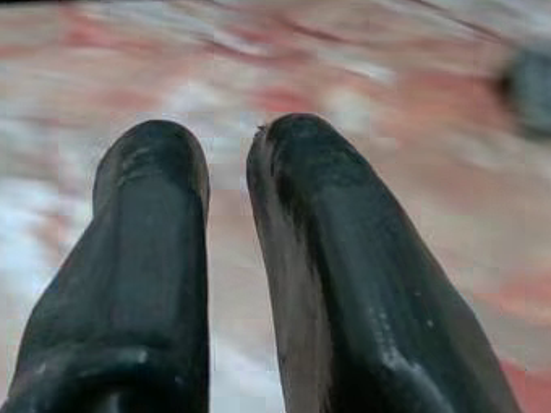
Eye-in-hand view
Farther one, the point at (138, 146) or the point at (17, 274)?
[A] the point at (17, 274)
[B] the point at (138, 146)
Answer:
A
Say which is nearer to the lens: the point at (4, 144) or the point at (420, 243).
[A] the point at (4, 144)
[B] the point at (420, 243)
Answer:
B
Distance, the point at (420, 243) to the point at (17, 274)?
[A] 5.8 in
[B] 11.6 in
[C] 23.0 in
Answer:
B
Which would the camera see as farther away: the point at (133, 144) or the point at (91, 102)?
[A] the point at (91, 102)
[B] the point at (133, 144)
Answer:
A
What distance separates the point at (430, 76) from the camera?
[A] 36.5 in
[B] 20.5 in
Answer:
B
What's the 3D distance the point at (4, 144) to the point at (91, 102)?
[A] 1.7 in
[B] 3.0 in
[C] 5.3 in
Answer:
B
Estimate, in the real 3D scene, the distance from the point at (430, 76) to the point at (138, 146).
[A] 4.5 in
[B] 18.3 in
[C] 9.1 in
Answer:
B
